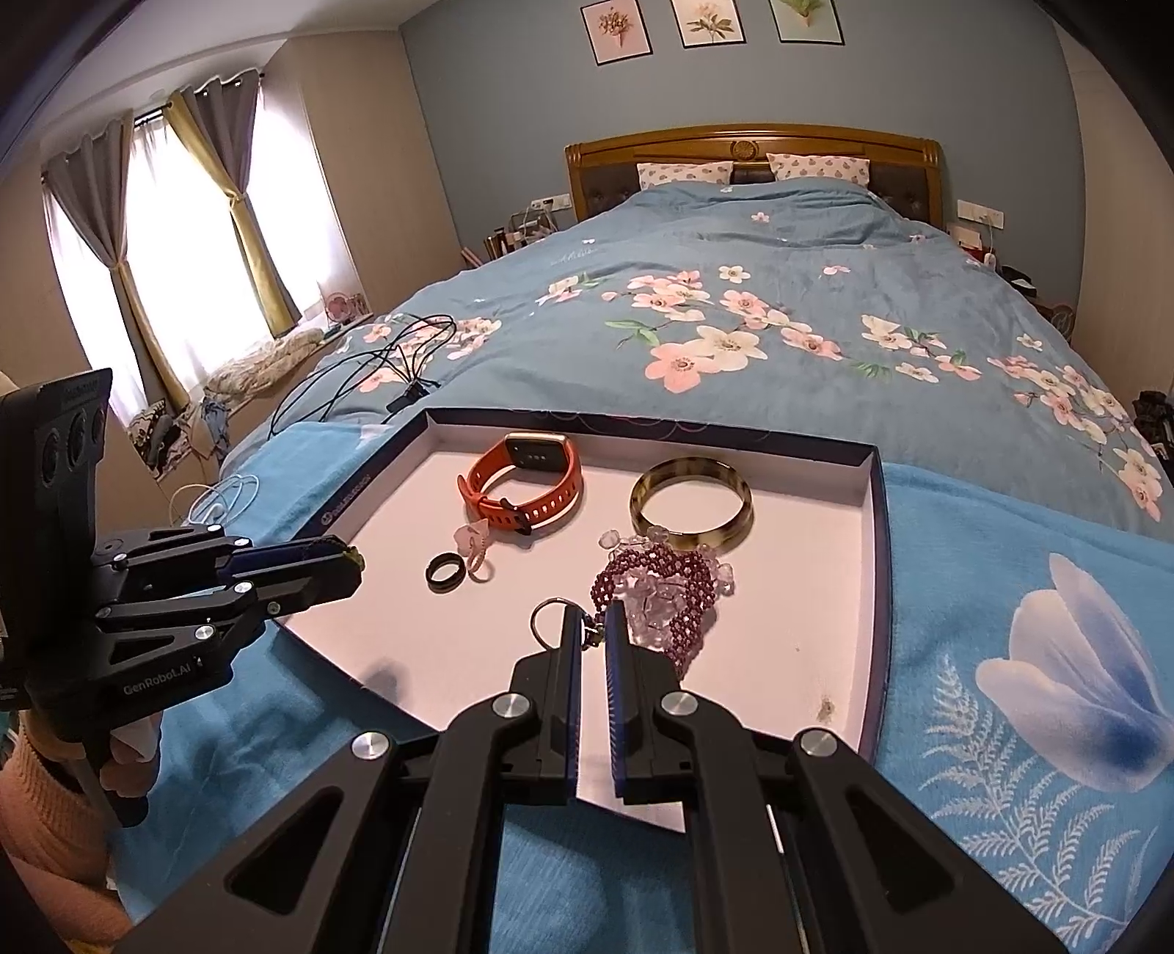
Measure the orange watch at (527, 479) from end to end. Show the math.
Real size: about 6.5 cm
Endpoints: (482, 518), (571, 443)
Size in the image = sqrt((571 - 482)^2 + (518 - 443)^2) = 116 px
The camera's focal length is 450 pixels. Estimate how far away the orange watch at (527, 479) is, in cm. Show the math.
Depth = focal length * real size / size in the image = 450 * 6.5 / 116 = 25.2 cm
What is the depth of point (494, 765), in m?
0.065
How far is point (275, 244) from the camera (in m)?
1.696
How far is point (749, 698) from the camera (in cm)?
15.0
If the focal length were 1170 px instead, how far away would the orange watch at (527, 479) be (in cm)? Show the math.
Depth = focal length * real size / size in the image = 1170 * 6.5 / 116 = 65.6 cm
